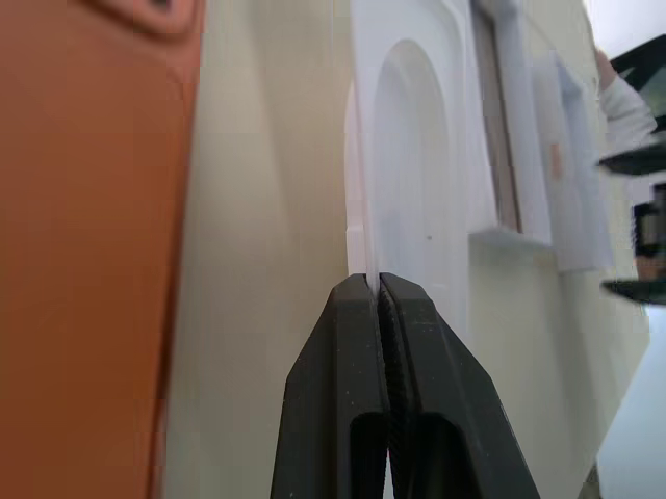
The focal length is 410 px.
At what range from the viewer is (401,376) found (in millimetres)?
64

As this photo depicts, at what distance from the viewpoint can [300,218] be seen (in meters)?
0.132

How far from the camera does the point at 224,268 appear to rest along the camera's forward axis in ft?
0.355

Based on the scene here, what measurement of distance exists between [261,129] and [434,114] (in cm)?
6.1

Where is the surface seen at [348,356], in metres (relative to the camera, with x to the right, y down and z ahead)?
(0.002, 0.017, 0.065)

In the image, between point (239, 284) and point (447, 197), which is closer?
point (239, 284)

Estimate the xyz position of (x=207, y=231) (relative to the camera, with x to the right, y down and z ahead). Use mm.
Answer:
(-32, -5, 107)

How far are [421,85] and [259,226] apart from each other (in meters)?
0.073

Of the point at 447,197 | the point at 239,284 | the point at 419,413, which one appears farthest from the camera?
the point at 447,197

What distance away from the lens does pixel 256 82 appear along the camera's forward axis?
0.419 feet

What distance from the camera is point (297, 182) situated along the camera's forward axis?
13.4cm

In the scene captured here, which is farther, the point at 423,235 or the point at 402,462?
the point at 423,235

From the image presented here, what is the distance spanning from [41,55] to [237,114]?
0.049 meters

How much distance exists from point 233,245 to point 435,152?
0.080 metres

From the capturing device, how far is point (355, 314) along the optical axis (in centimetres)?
7.4

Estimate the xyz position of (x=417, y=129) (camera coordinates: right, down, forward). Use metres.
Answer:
(0.029, -0.041, 0.140)

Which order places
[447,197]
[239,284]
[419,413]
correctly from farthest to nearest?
1. [447,197]
2. [239,284]
3. [419,413]

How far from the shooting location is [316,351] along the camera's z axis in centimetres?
7.0

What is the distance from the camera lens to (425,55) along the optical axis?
0.449ft

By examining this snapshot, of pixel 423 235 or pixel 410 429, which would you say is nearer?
pixel 410 429

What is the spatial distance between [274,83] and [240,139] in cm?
2.7

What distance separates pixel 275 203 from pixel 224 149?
0.022 m

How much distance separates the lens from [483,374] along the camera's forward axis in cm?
6.7
